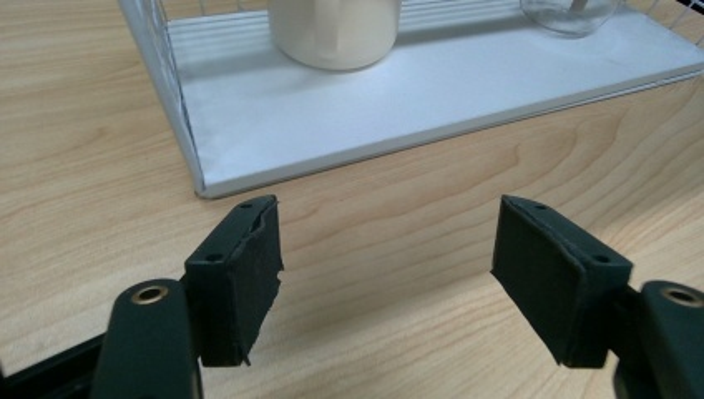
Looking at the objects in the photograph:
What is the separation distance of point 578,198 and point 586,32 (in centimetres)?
16.1

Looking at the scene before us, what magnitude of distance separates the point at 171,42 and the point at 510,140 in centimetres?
22.9

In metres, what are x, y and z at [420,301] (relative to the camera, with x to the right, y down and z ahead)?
(0.031, 0.046, 0.162)

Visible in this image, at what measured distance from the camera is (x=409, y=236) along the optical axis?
181 mm

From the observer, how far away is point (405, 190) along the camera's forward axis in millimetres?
199

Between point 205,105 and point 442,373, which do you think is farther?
point 205,105

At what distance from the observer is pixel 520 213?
90 millimetres

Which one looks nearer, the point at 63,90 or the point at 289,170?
the point at 289,170

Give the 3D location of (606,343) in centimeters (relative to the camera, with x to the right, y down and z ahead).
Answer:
(5.1, 2.8, 7.1)

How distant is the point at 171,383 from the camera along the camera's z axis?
0.05m

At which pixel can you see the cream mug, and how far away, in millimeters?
[334,29], 204 millimeters

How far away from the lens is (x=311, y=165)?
0.626 feet

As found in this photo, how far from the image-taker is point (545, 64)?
25.8 cm

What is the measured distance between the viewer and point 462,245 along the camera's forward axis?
0.18 meters

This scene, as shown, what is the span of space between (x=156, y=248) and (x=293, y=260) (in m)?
0.06

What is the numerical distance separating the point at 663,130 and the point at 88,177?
363mm

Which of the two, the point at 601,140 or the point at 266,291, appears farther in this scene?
the point at 601,140

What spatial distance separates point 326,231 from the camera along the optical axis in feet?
0.58
